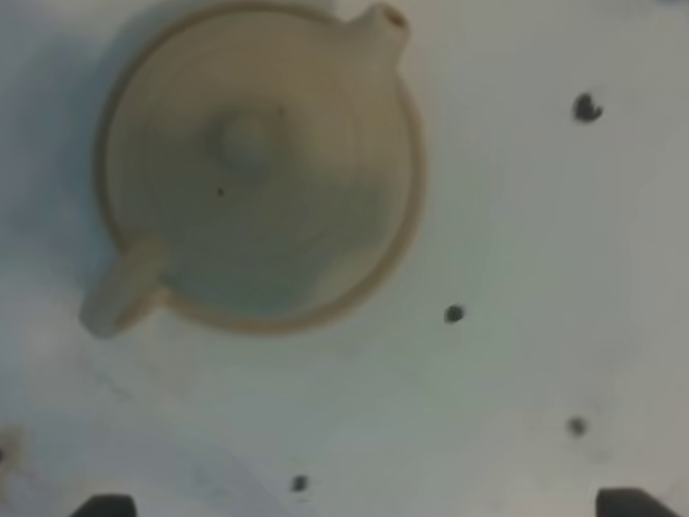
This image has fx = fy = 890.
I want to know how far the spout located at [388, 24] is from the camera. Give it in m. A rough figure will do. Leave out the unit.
0.29
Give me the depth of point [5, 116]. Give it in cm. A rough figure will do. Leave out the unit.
30
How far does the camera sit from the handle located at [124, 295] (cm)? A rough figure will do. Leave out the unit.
28
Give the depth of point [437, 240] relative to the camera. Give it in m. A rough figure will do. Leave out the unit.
0.31
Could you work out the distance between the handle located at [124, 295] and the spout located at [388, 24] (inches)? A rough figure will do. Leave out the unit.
5
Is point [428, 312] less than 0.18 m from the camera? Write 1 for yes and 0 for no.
0
